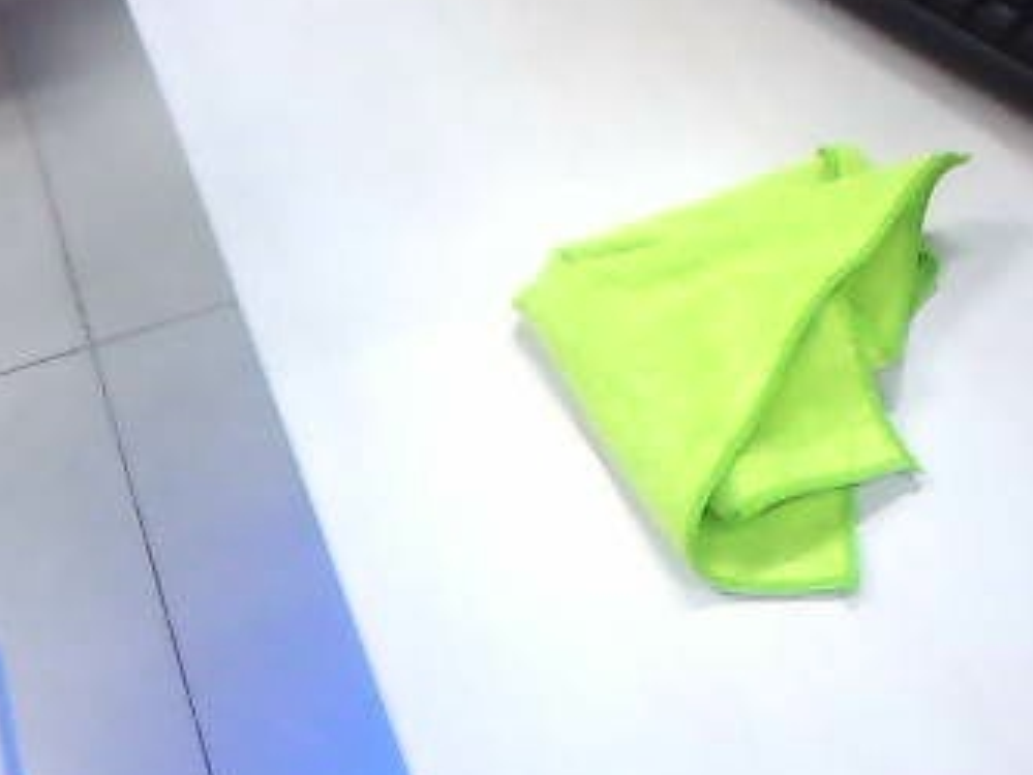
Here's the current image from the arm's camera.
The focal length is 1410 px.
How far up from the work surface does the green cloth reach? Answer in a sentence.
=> It's 37 mm tall.
